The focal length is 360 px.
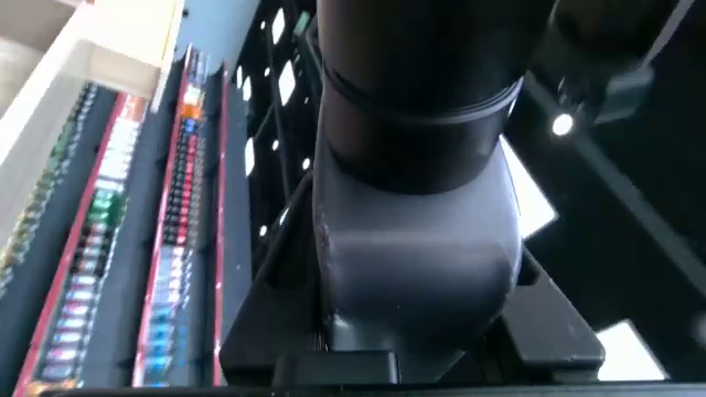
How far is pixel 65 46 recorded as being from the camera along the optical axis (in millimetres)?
720

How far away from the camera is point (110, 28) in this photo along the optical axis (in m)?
0.89

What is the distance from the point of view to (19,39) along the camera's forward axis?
0.87m

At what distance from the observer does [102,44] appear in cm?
85.6
